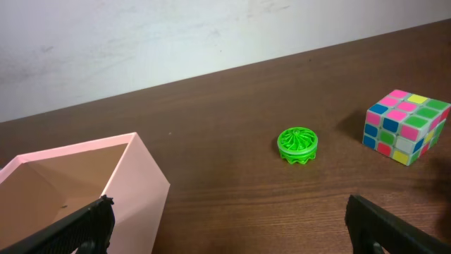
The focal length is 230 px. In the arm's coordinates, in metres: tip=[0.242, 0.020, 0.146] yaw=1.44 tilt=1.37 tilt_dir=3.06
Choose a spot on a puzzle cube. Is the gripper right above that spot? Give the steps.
Puzzle cube: at (406, 118)
Where the gripper would land: below the picture
Offset right in the picture ≈ 0.175 m
Offset up in the picture ≈ 0.145 m
Picture right, in the arm's axes = (cos(yaw), sin(yaw)) = (cos(1.44), sin(1.44)) = (0.130, 0.991)
Picture up, in the arm's axes = (-sin(yaw), cos(yaw)) = (-0.991, 0.130)
Move = offset right · picture right + offset up · picture up = 0.175 · (0.130, 0.991) + 0.145 · (-0.991, 0.130) = (-0.121, 0.192) m
New position = tip + move = (0.242, 0.020) + (-0.121, 0.192) = (0.121, 0.212) m
Distance to move = √((-0.121)² + 0.192²) = 0.227 m
Lined up (within 0.02 m)? 0.227 ≥ 0.02, so no
